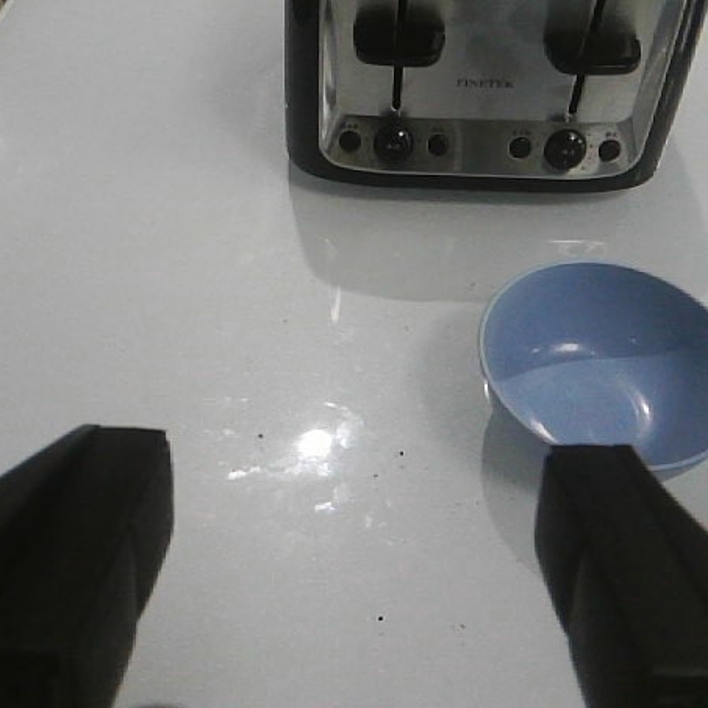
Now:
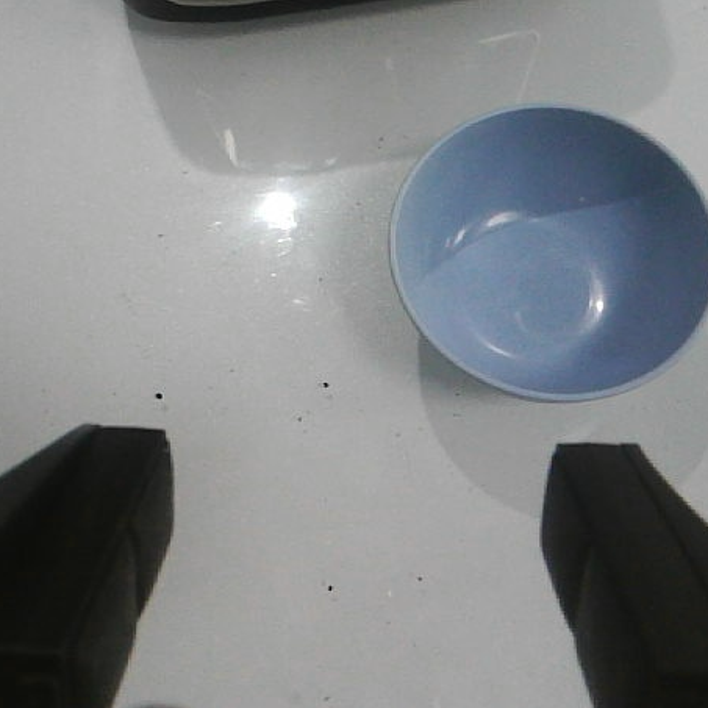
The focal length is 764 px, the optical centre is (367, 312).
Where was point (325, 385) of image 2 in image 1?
[401, 454]
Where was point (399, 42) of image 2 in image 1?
[495, 225]
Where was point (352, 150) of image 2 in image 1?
[448, 289]
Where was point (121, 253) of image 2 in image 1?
[251, 330]
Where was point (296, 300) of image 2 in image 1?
[386, 387]
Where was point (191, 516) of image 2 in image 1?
[268, 537]
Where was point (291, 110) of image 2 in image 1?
[404, 255]
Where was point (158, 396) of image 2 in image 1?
[259, 438]
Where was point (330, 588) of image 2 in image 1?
[380, 619]
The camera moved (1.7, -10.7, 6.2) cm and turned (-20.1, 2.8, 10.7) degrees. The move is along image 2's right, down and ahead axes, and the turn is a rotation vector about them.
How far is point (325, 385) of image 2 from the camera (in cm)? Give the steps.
Same point in image 1: (401, 454)
Lens distortion: small
Corrected for the turn = (401, 454) rotated by (20.1, -2.8, -10.7) degrees = (364, 179)
Parallax in y = 179 − 385 = -206 px
Pixels from centre = 179 − 312 = -133 px
Depth = (focal length × move down − pixels from centre × move ahead) ÷ parallax = (764 × (-10.7) − (-133) × 6.2) ÷ (-206) = (-8174.8 − (-824.6)) ÷ (-206) = -7350.2 ÷ (-206) = 35.7 cm
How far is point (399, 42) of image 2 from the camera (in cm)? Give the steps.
Same point in image 1: (495, 225)
Lens distortion: small
Corrected for the turn = (495, 225) rotated by (20.1, -2.8, -10.7) degrees = (422, -90)
Parallax in y = -90 − 42 = -132 px
Pixels from centre = -90 − 312 = -402 px
Depth = (focal length × move down − pixels from centre × move ahead) ÷ parallax = (764 × (-10.7) − (-402) × 6.2) ÷ (-132) = (-8174.8 − (-2492.4)) ÷ (-132) = -5682.4 ÷ (-132) = 43.0 cm
